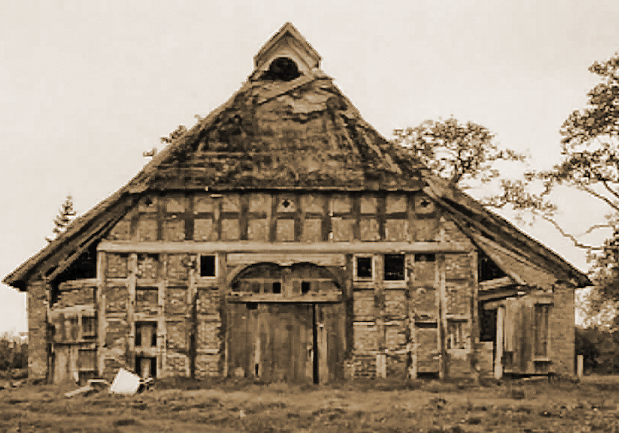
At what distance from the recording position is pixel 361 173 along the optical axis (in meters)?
22.0

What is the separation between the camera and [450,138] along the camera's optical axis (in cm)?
3727

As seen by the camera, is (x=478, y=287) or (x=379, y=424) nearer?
(x=379, y=424)

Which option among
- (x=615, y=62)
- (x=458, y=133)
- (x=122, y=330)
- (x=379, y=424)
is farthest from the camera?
(x=458, y=133)

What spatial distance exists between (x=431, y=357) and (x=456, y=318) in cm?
111

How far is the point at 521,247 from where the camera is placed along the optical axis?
22224mm

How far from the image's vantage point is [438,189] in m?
22.0

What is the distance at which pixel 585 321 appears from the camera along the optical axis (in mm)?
44028

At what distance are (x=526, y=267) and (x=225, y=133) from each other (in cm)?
798

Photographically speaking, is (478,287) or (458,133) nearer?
(478,287)

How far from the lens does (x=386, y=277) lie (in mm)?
22280

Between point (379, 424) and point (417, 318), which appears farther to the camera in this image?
point (417, 318)

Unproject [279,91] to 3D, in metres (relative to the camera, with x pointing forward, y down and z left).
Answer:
(23.01, -3.13, 0.75)

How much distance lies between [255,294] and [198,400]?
12.3ft

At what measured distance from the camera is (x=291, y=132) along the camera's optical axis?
74.1ft

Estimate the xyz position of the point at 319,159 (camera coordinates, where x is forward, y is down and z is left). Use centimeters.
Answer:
(2217, -138, -24)

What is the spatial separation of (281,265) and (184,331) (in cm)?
276

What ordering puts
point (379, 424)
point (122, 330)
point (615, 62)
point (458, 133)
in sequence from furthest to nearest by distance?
point (458, 133), point (615, 62), point (122, 330), point (379, 424)

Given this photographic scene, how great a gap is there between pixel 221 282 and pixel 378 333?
12.8 feet

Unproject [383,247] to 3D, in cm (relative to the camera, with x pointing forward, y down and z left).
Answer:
(2183, 75, -177)

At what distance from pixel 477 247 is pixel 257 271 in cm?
532

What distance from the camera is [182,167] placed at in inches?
862

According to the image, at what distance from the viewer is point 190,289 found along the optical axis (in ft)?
70.9
